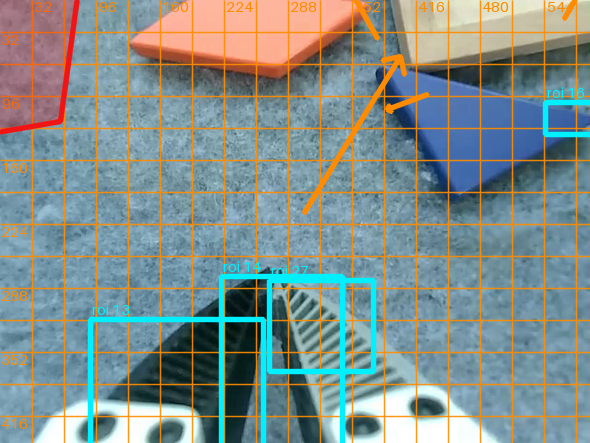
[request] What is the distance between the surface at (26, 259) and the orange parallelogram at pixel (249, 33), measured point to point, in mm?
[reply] 102 mm
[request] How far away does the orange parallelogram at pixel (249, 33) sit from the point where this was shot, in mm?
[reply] 126 mm
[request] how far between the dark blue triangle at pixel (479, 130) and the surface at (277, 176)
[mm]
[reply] 61 mm
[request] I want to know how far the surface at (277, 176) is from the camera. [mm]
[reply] 132 mm
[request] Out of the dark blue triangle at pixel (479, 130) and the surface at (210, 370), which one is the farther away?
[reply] the dark blue triangle at pixel (479, 130)
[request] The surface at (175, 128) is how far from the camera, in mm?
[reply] 136 mm
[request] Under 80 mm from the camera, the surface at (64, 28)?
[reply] no
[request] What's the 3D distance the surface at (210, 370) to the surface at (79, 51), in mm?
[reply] 115 mm
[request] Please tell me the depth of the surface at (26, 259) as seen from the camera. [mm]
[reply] 137 mm
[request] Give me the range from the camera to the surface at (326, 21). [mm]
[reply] 124 mm
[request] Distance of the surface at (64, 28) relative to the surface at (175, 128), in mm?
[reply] 52 mm
